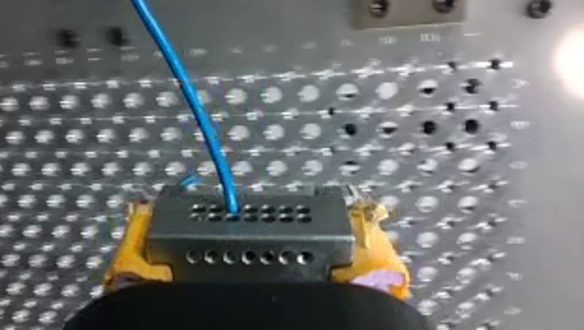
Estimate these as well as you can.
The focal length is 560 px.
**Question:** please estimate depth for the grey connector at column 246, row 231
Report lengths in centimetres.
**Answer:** 11.9 cm.

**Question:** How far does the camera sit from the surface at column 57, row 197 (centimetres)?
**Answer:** 34.1 cm.

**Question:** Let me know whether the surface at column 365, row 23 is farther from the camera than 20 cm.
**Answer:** Yes.

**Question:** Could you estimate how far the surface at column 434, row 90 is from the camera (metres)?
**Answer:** 0.297 m.

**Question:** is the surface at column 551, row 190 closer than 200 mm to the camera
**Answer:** No.

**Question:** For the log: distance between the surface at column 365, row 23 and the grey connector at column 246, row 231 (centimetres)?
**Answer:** 19.9 cm.

